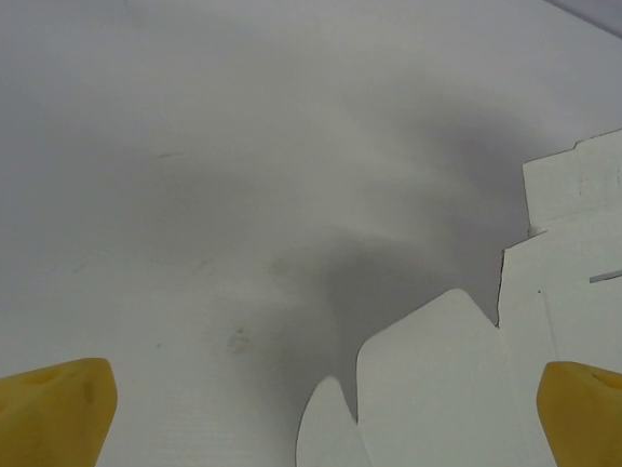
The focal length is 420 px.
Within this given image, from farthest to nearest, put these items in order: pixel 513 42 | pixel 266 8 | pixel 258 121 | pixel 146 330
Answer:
pixel 513 42 > pixel 266 8 > pixel 258 121 > pixel 146 330

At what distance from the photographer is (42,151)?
243mm

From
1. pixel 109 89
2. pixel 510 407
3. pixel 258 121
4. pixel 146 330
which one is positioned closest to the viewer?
pixel 510 407

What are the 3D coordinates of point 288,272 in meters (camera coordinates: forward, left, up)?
(0.275, 0.014, -0.025)

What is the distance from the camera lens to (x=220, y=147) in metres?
0.283

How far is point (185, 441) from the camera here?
226 millimetres

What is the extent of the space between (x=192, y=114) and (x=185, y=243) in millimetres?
91

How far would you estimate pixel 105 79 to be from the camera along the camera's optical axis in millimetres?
269

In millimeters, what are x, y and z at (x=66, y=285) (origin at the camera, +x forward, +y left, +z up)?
(227, 131, -28)

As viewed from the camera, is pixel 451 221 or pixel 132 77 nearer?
pixel 132 77

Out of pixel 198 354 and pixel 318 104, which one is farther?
pixel 318 104

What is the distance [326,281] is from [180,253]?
0.310 feet

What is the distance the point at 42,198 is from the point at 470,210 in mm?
303

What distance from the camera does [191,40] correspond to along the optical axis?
30.0cm

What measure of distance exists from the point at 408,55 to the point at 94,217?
294 millimetres

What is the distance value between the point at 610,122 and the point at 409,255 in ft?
1.101

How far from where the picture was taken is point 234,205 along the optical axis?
0.275m

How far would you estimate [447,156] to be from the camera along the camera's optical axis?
1.171 ft

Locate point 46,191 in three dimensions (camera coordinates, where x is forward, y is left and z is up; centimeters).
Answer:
(23.7, 14.8, 2.3)

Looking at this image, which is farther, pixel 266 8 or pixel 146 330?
pixel 266 8

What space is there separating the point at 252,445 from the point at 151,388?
2.50 inches

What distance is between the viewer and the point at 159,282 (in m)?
0.245

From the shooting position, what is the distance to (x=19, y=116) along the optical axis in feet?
0.800
